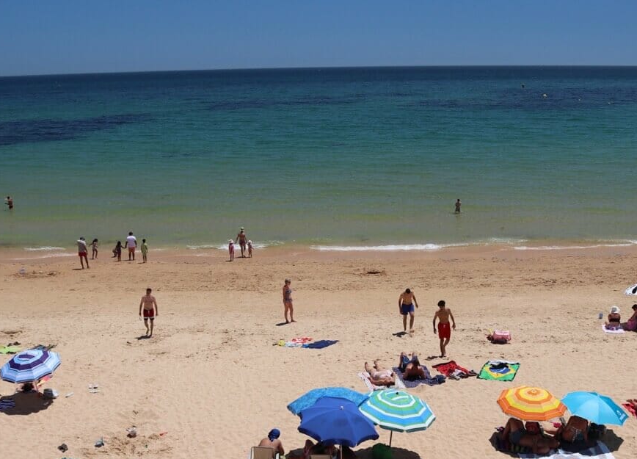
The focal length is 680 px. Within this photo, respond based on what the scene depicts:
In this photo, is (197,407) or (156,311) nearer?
(197,407)

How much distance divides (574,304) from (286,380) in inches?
334

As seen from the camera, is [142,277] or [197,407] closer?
[197,407]

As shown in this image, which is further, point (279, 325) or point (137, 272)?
point (137, 272)

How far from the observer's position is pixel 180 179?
39.2 m

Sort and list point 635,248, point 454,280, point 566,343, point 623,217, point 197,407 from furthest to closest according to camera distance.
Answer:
point 623,217, point 635,248, point 454,280, point 566,343, point 197,407

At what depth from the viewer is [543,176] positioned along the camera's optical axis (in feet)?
123

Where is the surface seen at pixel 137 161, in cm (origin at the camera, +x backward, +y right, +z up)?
(-4541, -1176, 439)

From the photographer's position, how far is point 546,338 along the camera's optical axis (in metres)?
14.5

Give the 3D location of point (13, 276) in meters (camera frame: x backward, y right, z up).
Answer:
(-22.40, -9.72, -1.51)

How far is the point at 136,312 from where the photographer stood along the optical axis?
1773 cm

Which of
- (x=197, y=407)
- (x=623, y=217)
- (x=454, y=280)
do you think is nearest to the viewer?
(x=197, y=407)

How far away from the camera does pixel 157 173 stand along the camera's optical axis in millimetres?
41067

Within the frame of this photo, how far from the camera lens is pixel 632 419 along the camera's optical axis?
35.4 feet

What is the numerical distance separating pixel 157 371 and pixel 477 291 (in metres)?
9.56

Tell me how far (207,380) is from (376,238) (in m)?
15.0

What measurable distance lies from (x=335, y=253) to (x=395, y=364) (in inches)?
473

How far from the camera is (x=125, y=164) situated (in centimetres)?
4472

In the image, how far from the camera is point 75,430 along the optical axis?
36.4 feet

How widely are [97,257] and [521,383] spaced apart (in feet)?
58.2

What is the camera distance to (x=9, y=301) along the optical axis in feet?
63.3

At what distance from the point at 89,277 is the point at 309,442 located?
47.0 feet

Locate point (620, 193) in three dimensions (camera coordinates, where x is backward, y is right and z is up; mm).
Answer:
(-33359, 15050, 1795)
